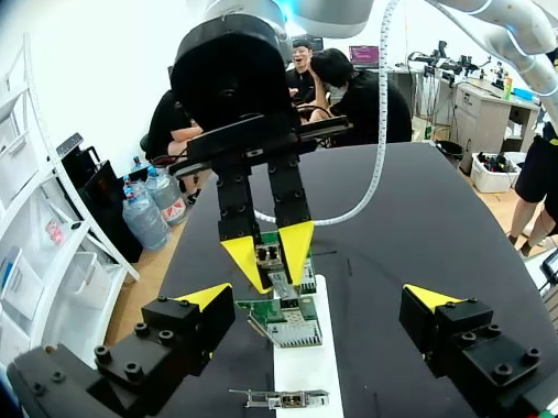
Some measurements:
(1) Which is farther from the spot the photo was taken from, the spot at pixel column 361, row 282 or the spot at pixel column 152, row 179?
Solution: The spot at pixel column 152, row 179.
(2) need distance the spot at pixel column 512, row 194 to the spot at pixel column 478, row 234
Solution: Around 1.78 m.
(3) How far is the spot at pixel column 466, row 89 from where the picture was taken?
Solution: Around 1.21 m.
(4) If I'm looking through this camera, how far away is the spot at pixel column 478, row 234?
Solution: Around 0.32 m.
(5) distance camera the spot at pixel column 187, row 127
Solution: Around 1.58 m.
(6) Answer this for the image: the spot at pixel column 418, row 125 closer to the camera than the spot at pixel column 512, row 194? True or false?
Solution: False.
